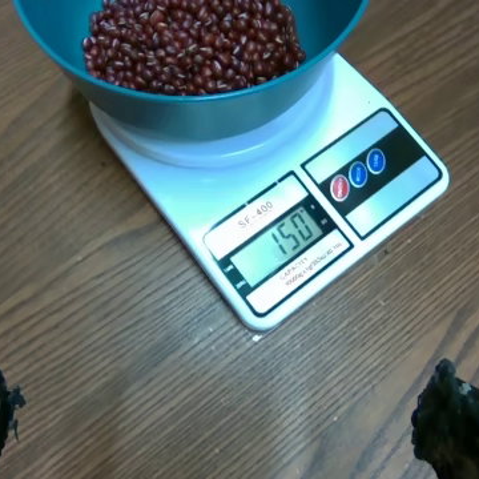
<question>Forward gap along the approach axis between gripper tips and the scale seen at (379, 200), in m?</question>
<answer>0.163 m</answer>
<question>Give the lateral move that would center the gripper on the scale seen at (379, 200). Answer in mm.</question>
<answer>Right by 91 mm</answer>
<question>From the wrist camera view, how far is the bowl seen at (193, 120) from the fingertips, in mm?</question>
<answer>129 mm</answer>
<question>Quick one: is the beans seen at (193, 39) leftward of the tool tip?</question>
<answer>Yes</answer>
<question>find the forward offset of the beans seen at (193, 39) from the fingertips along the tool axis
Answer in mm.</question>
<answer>185 mm</answer>
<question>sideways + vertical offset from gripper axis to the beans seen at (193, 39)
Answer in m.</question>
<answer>Left by 0.015 m, up by 0.067 m</answer>
